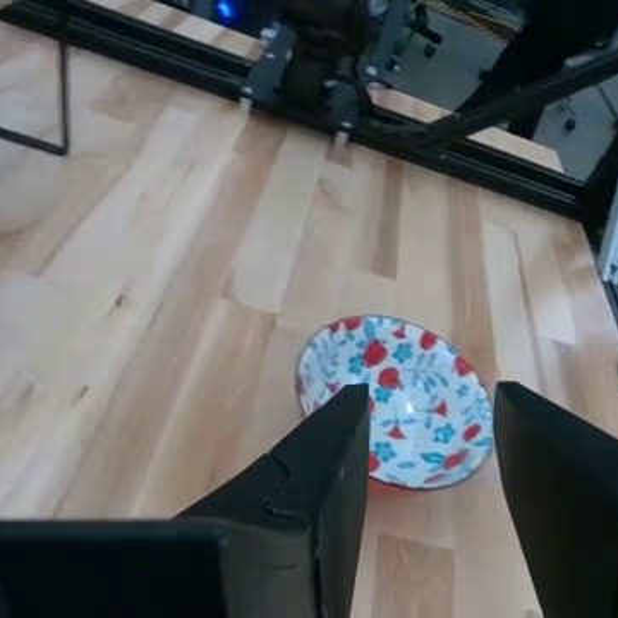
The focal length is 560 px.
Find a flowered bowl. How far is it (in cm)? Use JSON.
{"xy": [373, 351], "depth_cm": 36.5}
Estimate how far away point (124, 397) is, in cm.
32.1
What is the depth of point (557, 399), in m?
0.45
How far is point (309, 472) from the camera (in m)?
0.07
